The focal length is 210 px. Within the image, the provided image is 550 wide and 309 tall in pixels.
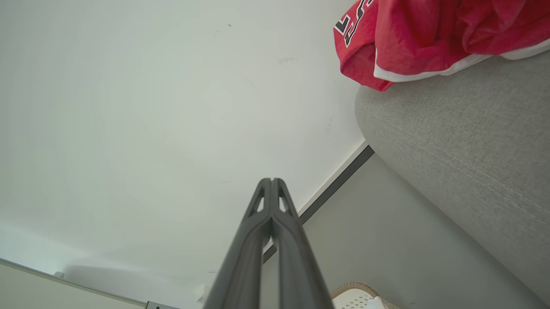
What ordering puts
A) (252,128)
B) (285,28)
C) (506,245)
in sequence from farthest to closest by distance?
(252,128)
(285,28)
(506,245)

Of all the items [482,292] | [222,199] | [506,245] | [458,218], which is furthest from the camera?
[222,199]

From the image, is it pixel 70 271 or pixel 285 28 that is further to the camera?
pixel 70 271

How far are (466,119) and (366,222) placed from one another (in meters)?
0.499

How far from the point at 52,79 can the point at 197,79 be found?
0.374m

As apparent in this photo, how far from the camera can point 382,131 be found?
31.5 centimetres

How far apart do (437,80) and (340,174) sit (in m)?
0.538

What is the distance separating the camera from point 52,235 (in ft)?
2.538

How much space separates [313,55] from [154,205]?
27.98 inches

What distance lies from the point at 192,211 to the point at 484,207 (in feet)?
2.570

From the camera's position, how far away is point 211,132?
635 mm

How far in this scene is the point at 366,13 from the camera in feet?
0.763

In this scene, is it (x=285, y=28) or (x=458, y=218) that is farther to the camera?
(x=285, y=28)

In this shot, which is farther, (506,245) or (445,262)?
(445,262)

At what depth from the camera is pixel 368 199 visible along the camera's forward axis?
663mm

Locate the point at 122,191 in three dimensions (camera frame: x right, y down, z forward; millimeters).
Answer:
(-515, 68, 708)

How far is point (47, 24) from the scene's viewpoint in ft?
1.502

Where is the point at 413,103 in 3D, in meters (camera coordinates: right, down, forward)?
(0.170, -0.082, 0.252)

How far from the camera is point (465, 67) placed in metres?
0.195

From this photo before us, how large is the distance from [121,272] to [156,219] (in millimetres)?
387

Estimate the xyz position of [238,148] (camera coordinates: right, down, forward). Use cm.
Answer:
(-11.3, -7.3, 67.0)

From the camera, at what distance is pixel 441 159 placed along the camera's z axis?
214 millimetres

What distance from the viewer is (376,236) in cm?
58.3
